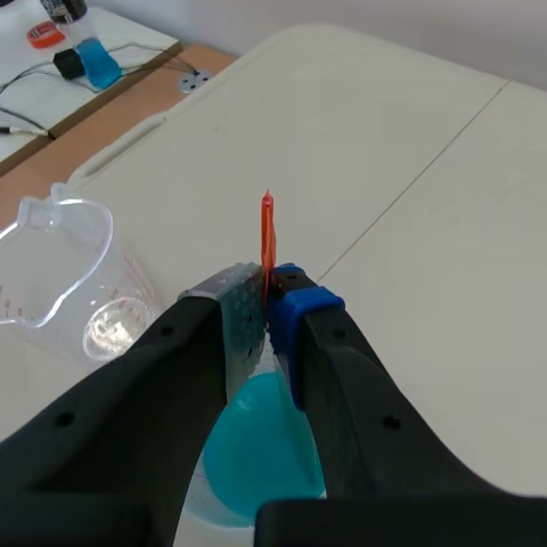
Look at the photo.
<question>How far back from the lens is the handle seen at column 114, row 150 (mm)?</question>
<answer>Depth: 466 millimetres.</answer>
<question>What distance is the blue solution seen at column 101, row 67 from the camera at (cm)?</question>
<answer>Around 89.4 centimetres.</answer>
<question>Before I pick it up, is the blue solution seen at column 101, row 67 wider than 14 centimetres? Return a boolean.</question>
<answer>False</answer>
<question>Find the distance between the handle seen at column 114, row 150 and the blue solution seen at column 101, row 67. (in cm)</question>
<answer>About 55.8 centimetres apart.</answer>
